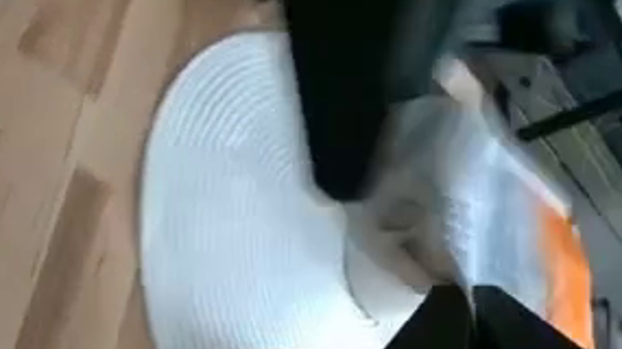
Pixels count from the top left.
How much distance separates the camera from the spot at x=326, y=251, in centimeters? Around 48.4 centimeters.
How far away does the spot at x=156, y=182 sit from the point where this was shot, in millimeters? About 383 millimeters.
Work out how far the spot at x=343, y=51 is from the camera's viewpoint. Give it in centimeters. It's about 14.1 centimeters away.
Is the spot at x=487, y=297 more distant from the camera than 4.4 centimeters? Yes
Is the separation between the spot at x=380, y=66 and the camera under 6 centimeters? No
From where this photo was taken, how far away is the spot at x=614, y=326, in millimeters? It's roughly 3531 millimeters from the lens.
